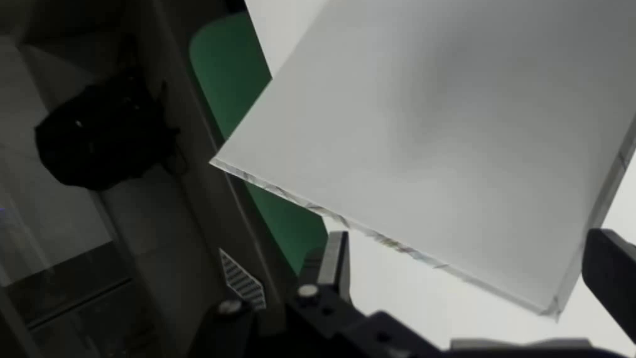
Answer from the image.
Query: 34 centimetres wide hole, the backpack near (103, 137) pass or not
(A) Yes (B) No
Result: B
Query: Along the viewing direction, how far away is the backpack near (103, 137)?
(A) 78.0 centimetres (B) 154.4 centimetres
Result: B
